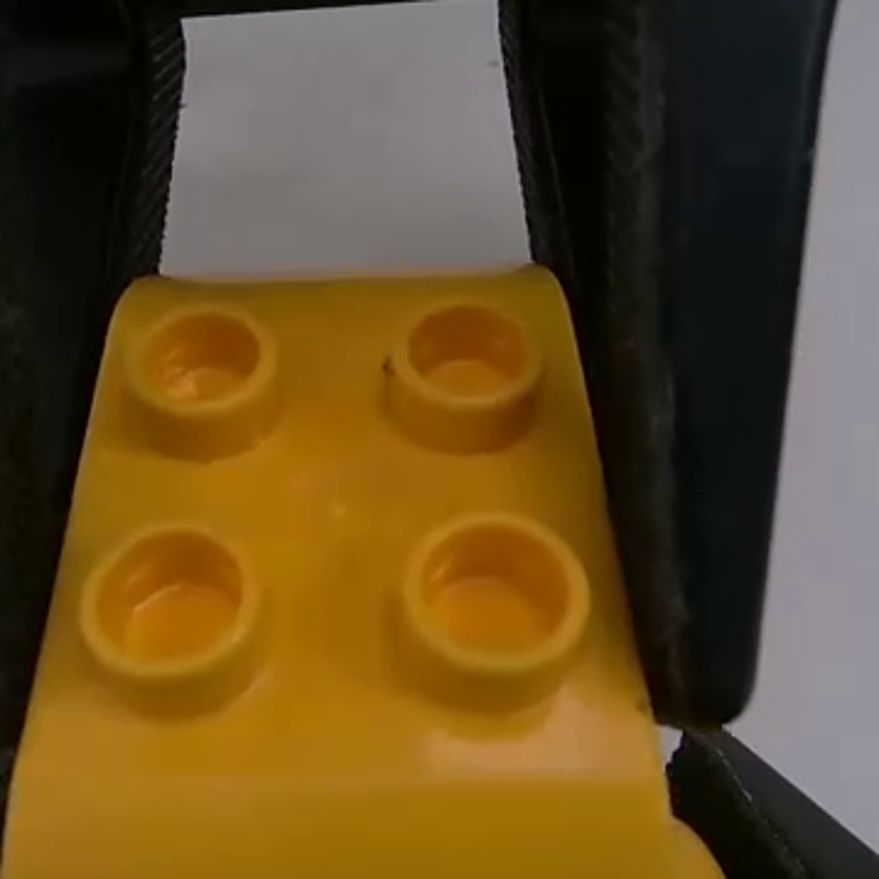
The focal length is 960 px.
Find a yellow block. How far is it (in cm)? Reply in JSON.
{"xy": [342, 764], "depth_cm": 5.0}
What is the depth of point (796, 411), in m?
0.14
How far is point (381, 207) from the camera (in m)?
0.17
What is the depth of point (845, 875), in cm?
6.3
